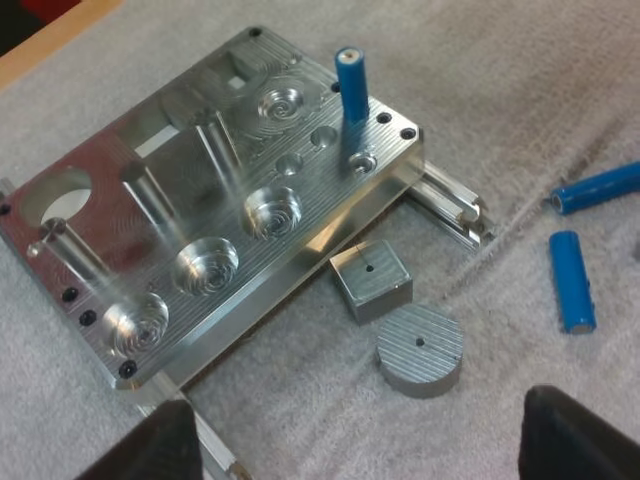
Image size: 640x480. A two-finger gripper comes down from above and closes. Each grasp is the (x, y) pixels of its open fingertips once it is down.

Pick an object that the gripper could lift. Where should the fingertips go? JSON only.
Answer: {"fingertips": [[536, 286], [602, 283]]}

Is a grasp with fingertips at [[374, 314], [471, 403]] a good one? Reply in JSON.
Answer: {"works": false, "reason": "blocked"}

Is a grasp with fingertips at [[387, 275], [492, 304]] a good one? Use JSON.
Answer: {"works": false, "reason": "misses"}

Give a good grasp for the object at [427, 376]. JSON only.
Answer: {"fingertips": [[363, 359], [481, 353]]}

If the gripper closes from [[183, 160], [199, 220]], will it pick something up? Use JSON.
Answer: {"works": false, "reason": "slips"}

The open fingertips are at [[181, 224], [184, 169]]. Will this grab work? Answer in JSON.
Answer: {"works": false, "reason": "slips"}

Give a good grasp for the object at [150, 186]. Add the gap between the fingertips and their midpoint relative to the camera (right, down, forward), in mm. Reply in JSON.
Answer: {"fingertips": [[125, 218], [180, 186]], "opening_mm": 39, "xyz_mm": [-112, -31, 382]}

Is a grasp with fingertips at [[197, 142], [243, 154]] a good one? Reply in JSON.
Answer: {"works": true}

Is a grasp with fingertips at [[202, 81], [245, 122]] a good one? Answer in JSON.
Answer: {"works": false, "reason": "misses"}

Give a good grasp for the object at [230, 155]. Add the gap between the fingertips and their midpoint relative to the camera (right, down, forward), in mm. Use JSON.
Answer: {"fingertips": [[190, 161], [247, 137]], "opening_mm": 40, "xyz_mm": [-73, -66, 395]}

